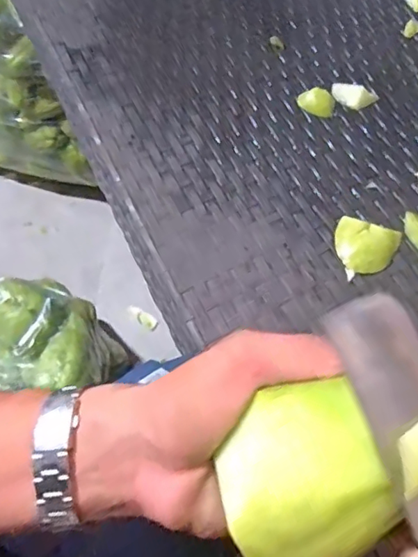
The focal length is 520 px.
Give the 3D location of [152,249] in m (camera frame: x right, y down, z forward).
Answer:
(-0.042, -0.026, 0.398)

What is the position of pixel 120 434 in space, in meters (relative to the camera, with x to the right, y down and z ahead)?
(-0.041, 0.069, 0.274)

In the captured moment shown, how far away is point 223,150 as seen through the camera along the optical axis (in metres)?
0.43

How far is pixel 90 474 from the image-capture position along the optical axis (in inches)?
11.18

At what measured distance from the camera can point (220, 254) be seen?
1.314 ft

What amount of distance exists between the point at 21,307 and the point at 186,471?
400 millimetres

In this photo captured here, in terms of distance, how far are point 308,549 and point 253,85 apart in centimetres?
36.8

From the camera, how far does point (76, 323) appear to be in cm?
63.4

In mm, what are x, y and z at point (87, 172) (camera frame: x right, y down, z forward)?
(-245, -221, 1038)

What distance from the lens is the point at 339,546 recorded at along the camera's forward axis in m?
0.23

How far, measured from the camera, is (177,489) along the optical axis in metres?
0.27

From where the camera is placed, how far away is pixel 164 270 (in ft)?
1.29

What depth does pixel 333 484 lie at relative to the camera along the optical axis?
221 millimetres

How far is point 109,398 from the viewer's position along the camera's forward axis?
288 mm

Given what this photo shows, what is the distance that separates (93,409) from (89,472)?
27 millimetres
